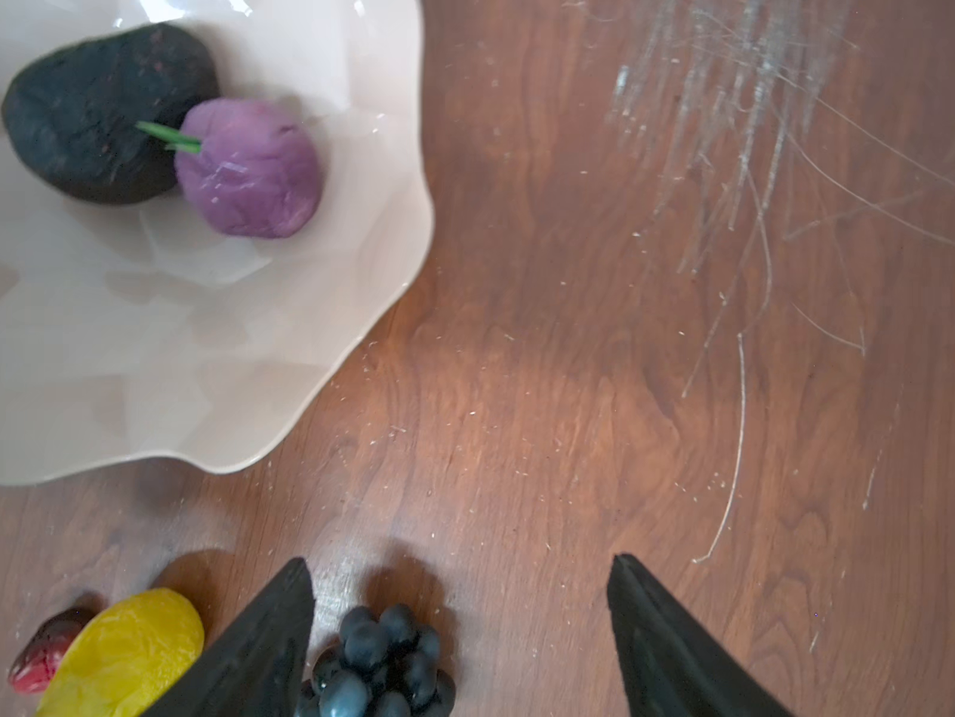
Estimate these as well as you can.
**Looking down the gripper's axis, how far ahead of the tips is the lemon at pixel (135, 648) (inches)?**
about 1.7 inches

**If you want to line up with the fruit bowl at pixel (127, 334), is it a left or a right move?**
left

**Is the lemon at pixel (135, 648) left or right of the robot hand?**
left

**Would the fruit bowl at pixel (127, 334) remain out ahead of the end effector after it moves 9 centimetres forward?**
yes

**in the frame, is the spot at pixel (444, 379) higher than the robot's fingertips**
yes

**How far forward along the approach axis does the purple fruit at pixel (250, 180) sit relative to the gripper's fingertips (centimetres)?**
about 11.9 centimetres

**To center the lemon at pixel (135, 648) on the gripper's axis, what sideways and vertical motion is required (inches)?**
5.7 inches left; 4.1 inches down

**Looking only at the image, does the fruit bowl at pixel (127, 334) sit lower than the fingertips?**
no

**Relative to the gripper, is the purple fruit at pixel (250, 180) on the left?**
yes

